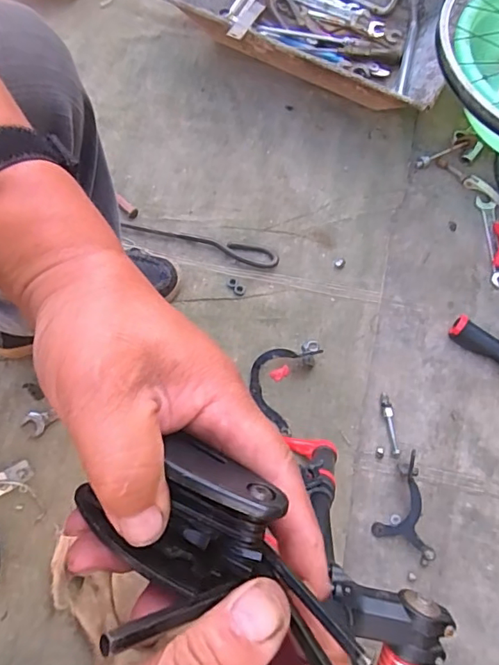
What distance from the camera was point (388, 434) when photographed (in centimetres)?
69.3

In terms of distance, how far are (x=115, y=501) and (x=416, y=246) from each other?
691mm

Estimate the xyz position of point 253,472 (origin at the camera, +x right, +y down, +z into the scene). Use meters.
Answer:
(0.002, 0.051, 0.197)

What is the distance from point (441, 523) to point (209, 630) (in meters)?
0.585

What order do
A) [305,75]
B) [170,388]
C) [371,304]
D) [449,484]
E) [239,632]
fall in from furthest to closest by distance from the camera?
1. [305,75]
2. [371,304]
3. [449,484]
4. [170,388]
5. [239,632]

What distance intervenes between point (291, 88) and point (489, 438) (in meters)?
0.632

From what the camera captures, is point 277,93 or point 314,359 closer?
point 314,359

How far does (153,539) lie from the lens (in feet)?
0.612

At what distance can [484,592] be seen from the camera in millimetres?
648

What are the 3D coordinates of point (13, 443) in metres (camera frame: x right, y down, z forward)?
(-0.307, 0.142, 0.694)

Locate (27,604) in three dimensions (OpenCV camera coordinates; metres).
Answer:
(-0.261, 0.317, 0.644)

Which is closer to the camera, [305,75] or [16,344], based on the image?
[16,344]

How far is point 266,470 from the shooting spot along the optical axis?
198 millimetres

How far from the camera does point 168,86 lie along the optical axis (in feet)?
2.745

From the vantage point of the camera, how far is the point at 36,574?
25.69 inches

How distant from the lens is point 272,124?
848 mm

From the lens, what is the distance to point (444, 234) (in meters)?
0.767

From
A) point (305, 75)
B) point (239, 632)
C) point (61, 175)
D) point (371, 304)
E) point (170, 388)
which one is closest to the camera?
point (239, 632)

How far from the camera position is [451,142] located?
31.11 inches

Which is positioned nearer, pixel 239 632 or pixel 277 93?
pixel 239 632

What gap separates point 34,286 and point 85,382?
2.46 inches

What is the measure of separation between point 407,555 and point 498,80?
0.751 metres

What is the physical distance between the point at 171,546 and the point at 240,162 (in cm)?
71.9
